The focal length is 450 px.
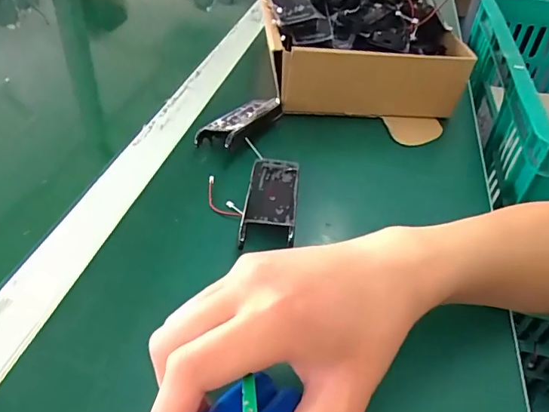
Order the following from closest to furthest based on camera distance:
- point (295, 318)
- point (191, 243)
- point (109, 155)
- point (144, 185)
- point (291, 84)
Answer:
1. point (295, 318)
2. point (191, 243)
3. point (144, 185)
4. point (291, 84)
5. point (109, 155)

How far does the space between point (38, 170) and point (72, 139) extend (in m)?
0.111

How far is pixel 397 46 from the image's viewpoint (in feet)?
1.563

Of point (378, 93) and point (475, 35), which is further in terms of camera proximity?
point (475, 35)

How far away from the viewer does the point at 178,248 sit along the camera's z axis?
0.335 m

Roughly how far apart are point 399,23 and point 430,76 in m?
0.087

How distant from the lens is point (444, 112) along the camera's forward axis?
49.4 cm

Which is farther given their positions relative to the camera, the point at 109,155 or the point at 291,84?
the point at 109,155

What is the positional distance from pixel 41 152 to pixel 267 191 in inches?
35.39

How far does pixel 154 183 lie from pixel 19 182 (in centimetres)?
88.1

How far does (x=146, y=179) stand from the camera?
383 millimetres

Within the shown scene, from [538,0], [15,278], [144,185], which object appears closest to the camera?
[15,278]

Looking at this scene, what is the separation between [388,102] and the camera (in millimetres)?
482

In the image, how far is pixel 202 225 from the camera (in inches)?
13.98

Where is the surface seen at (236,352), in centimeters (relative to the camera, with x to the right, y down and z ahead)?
(-1.5, 5.7, 17.5)

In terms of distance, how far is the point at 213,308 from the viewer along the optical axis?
7.40 inches

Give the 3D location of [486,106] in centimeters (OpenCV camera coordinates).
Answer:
(28.6, -13.4, 60.6)

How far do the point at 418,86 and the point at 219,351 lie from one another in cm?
39.0

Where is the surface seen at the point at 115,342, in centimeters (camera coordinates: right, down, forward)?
(-9.9, 8.4, 27.5)

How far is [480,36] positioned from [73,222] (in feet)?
2.079

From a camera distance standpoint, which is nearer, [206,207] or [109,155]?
[206,207]

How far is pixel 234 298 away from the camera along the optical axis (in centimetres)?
18.8

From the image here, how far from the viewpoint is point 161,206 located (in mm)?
362
